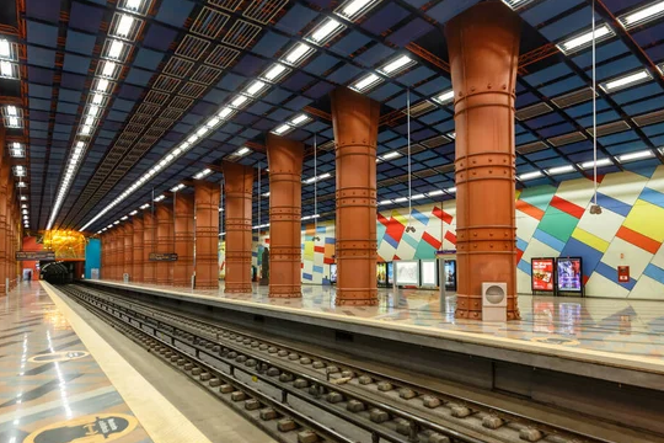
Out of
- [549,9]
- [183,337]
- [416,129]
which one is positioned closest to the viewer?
[549,9]

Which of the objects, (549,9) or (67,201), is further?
(67,201)

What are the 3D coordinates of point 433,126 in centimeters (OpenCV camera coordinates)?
(440, -413, 1894)

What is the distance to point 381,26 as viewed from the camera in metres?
11.4

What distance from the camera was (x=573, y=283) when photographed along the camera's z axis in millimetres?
22920

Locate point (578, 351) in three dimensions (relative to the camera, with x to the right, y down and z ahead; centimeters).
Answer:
(382, 201, 673)

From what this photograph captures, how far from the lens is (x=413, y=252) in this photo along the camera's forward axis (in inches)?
1275

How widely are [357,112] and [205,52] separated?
234 inches

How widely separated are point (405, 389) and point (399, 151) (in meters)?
16.1

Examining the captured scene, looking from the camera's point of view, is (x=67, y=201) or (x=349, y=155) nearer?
(x=349, y=155)

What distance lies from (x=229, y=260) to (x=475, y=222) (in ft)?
60.4

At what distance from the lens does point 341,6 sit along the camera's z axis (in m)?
10.8

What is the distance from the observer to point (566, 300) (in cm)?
2003

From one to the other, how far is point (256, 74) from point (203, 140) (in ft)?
27.3

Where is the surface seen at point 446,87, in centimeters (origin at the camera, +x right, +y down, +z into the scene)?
(400, -464, 1522)

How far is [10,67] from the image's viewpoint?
14.1 meters

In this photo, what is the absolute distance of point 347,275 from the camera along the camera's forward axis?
55.1ft

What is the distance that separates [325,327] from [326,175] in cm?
1595

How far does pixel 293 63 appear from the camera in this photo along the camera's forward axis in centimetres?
1380

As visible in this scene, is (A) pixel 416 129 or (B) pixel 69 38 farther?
(A) pixel 416 129

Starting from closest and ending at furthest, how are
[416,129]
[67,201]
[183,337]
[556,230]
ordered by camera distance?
[183,337]
[416,129]
[556,230]
[67,201]

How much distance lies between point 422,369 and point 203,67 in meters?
11.2

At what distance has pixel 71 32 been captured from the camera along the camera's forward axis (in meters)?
12.0
